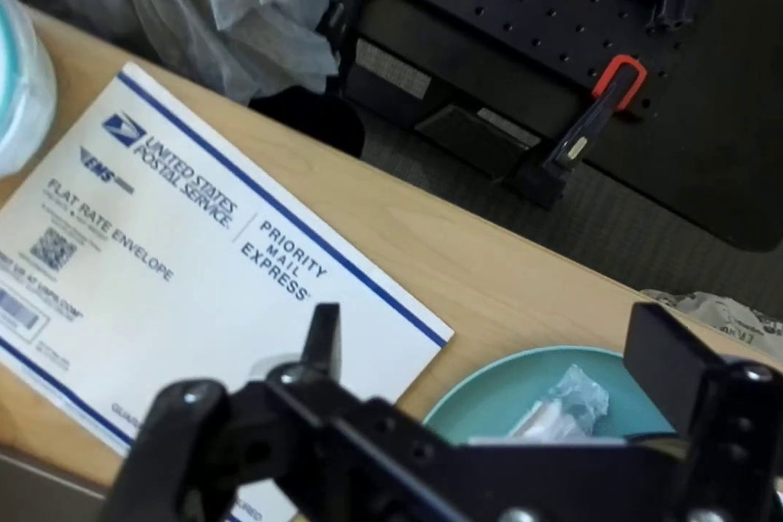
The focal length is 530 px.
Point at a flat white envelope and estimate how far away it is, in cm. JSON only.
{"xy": [204, 282], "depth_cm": 39.5}
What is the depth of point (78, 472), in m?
0.405
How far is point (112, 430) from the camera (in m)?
0.400
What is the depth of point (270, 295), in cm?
39.6
